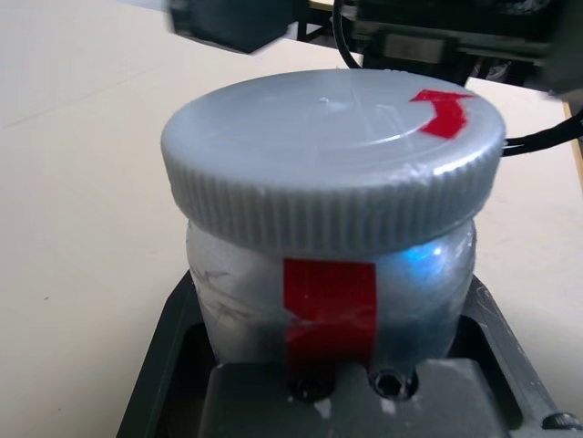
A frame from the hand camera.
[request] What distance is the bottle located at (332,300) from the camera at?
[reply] 6.3 cm
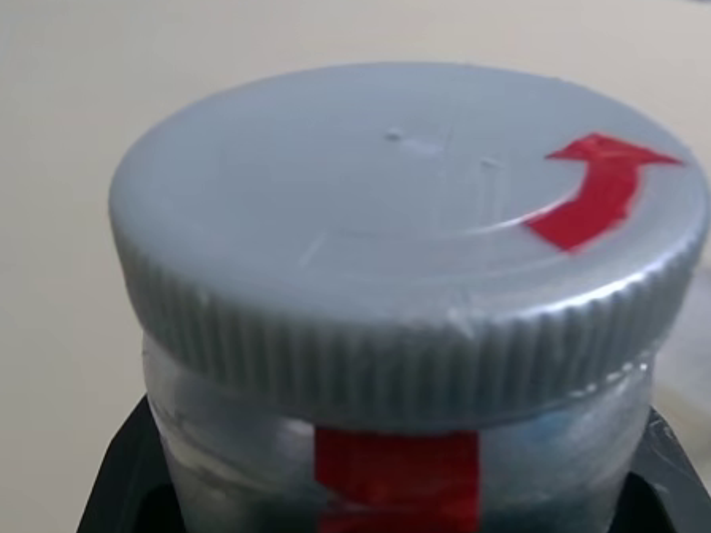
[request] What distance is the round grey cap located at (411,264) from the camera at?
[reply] 5.6 cm
